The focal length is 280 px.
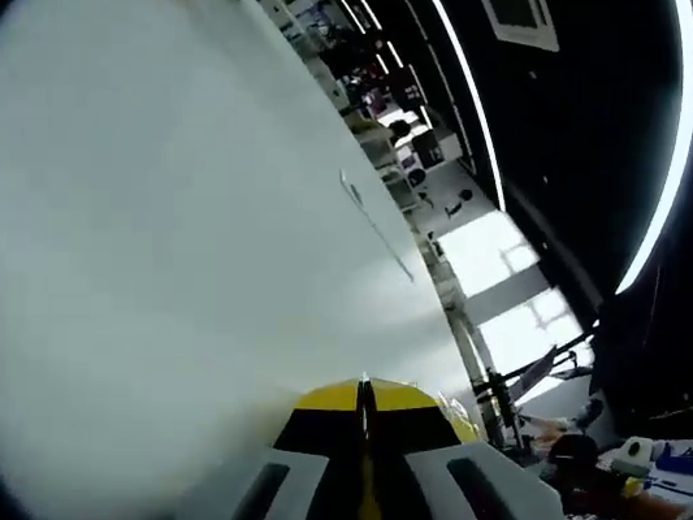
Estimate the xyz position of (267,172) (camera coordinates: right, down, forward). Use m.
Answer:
(-0.058, -0.063, 0.186)

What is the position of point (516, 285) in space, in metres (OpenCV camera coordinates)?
(3.300, 0.518, 4.621)

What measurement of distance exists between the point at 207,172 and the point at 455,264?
5816 millimetres

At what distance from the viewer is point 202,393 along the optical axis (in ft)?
0.237

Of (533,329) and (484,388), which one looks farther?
(533,329)

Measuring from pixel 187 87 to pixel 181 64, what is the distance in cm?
2.6

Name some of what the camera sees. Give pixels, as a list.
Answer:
- soft yellow silicone block (466,423)

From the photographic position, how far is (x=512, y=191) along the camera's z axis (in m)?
4.498

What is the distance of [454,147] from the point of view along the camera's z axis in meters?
6.197

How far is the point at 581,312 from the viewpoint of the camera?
11.494ft

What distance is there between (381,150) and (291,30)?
171.1 cm

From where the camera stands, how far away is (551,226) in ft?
12.047

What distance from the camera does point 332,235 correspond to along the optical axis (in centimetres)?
25.4

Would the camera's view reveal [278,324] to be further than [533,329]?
No

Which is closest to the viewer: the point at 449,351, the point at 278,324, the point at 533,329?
the point at 278,324

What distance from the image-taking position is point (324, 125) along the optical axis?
487 millimetres

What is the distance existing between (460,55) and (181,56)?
446.6 cm

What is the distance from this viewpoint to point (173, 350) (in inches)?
2.79
